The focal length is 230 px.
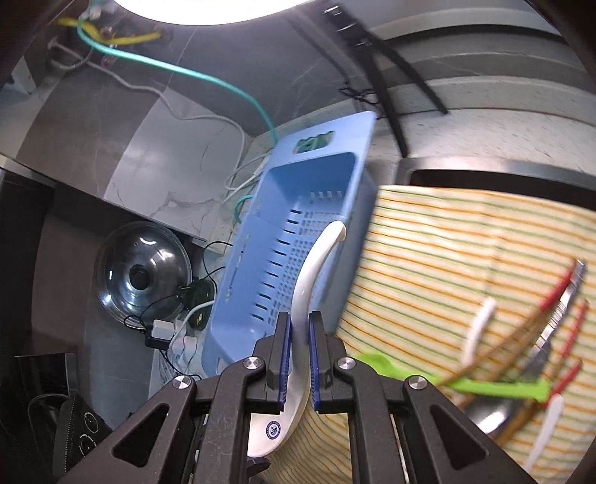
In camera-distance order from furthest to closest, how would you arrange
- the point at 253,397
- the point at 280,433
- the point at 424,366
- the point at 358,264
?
the point at 358,264 > the point at 424,366 > the point at 280,433 > the point at 253,397

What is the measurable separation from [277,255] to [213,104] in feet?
1.284

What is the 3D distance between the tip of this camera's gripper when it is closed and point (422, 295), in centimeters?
11.2

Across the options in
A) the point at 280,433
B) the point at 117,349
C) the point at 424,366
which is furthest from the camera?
the point at 117,349

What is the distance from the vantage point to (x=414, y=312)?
0.175 m

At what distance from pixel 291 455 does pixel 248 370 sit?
23.3 cm

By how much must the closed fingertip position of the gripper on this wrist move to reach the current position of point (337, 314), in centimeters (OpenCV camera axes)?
(3.7, 1.9, 9.7)

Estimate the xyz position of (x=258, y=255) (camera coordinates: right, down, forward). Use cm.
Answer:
(-6.2, -0.6, 34.3)

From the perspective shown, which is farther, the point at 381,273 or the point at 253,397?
the point at 381,273

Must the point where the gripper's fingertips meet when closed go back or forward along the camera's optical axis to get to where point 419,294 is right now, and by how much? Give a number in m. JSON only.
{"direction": "forward", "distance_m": 0.046}

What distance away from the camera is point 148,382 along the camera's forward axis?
0.643 metres

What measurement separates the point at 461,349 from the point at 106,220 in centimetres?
75.1

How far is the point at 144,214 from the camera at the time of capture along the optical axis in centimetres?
40.5

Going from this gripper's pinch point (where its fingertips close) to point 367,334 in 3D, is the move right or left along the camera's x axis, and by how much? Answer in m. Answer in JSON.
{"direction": "right", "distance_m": 0.061}

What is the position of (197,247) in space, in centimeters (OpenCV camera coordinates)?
(-30.2, -3.7, 63.8)

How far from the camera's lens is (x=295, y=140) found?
305 millimetres

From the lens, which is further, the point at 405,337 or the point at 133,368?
the point at 133,368

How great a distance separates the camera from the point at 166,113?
0.378m

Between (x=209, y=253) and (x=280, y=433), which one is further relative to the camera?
(x=209, y=253)

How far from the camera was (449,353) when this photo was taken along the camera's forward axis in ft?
0.464

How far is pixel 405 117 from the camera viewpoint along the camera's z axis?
27.9cm

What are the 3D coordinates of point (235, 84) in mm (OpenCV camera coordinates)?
(-124, -339, 341)

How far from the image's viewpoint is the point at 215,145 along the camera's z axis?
1.570 ft

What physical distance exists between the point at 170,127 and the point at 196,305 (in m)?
0.440

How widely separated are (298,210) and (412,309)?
0.244 metres

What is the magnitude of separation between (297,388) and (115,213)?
2.094 feet

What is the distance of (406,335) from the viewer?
0.172m
